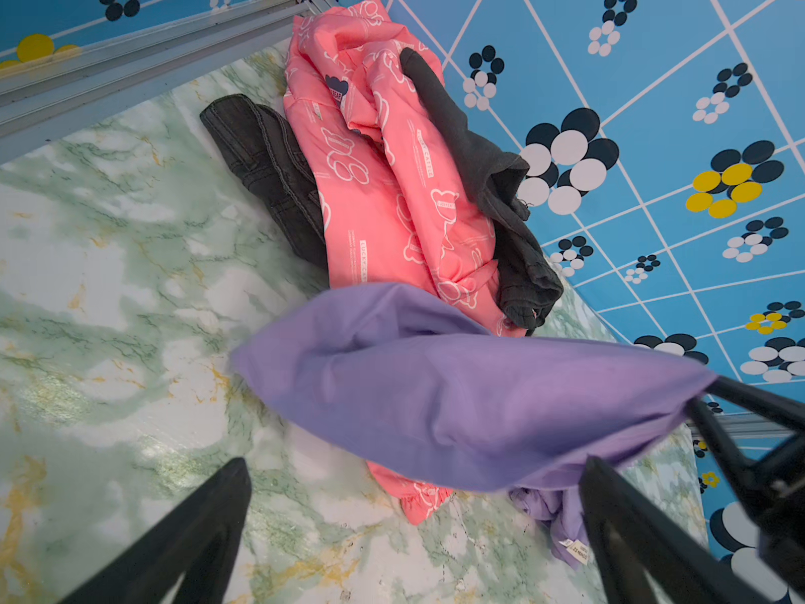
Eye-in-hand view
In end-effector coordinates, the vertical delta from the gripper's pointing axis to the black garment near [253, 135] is six centimetres up.
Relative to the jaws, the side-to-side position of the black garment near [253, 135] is fourteen centimetres left.
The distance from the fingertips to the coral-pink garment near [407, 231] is twenty-four centimetres.
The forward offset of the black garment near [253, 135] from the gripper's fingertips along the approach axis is twenty-seven centimetres.
